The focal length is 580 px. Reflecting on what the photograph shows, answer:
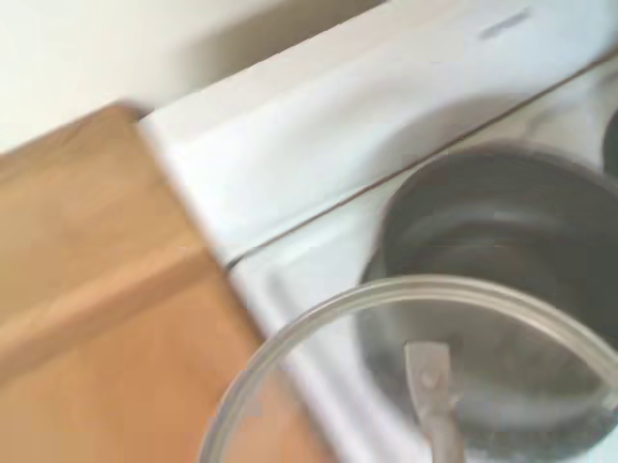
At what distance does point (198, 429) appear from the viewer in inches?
14.95

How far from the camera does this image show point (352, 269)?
426mm

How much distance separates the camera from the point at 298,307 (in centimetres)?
41.3

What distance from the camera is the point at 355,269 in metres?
0.43
